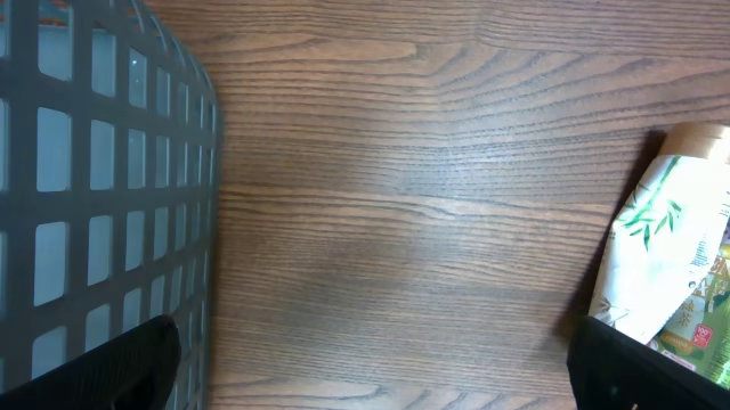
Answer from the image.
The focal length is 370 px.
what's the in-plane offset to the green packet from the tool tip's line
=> That's 0.236 m right and 0.130 m down.
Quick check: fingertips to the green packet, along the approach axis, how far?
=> 0.126 m.
